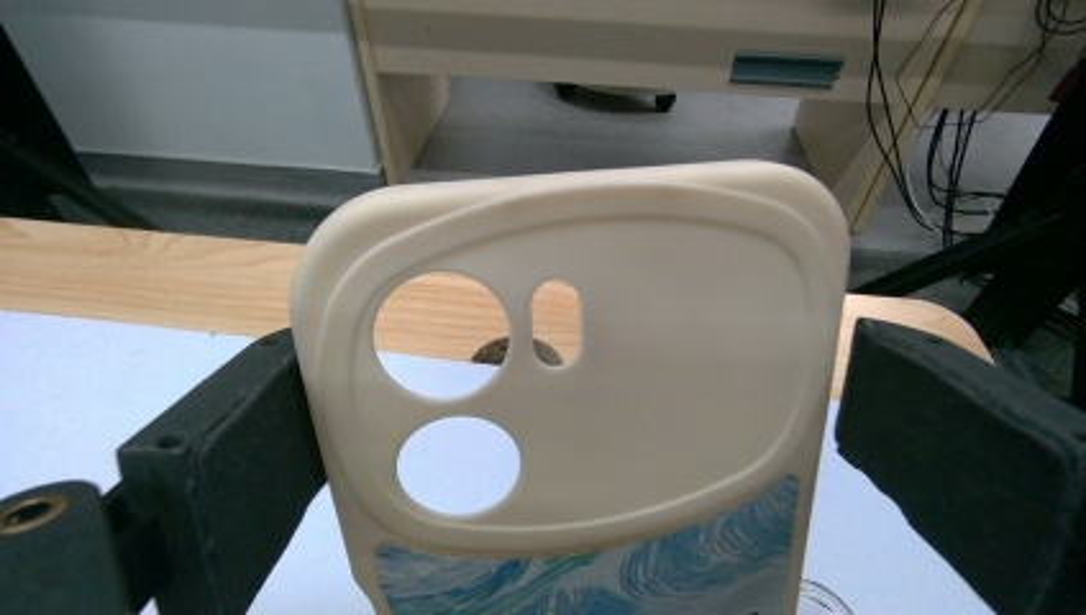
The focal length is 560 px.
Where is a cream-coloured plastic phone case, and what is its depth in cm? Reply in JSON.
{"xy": [646, 521], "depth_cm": 9.2}
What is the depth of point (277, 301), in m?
0.318
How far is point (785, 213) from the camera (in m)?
0.075
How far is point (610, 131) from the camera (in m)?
1.727
